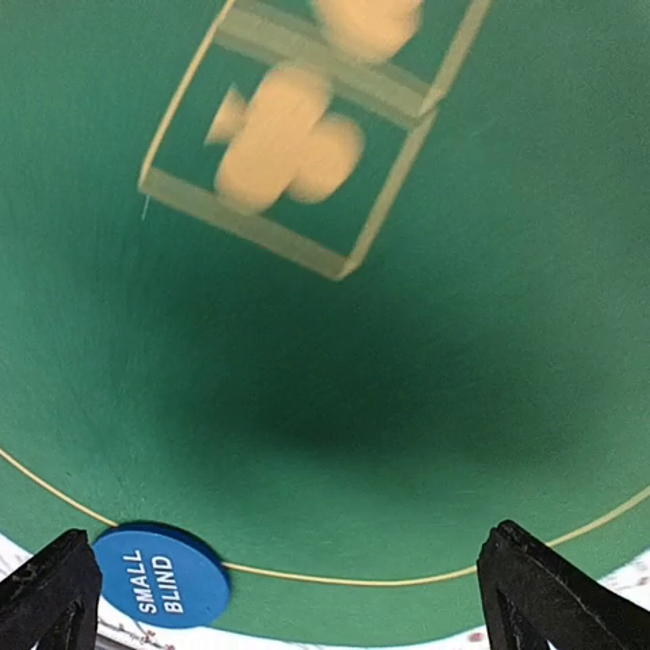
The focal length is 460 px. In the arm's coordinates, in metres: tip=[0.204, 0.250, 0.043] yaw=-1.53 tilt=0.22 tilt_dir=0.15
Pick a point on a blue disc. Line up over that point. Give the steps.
Blue disc: at (165, 578)
Where the gripper would land: (290, 484)
Gap right in the picture ≈ -0.042 m
Gap up in the picture ≈ -0.038 m
Picture right, in the arm's axes = (cos(yaw), sin(yaw)) = (cos(-1.53), sin(-1.53)) = (0.041, -0.999)
Picture up, in the arm's axes = (-sin(yaw), cos(yaw)) = (0.999, 0.041)
Move = gap right · picture right + gap up · picture up = -0.042 · (0.041, -0.999) + (-0.038) · (0.999, 0.041) = (-0.040, 0.040) m
New position = tip + move = (0.204, 0.250) + (-0.040, 0.040) = (0.164, 0.290) m
Length of the move = √((-0.040)² + 0.040²) = 0.057 m
Lined up to begin with (within 0.02 m)? 0.057 ≥ 0.02, so no
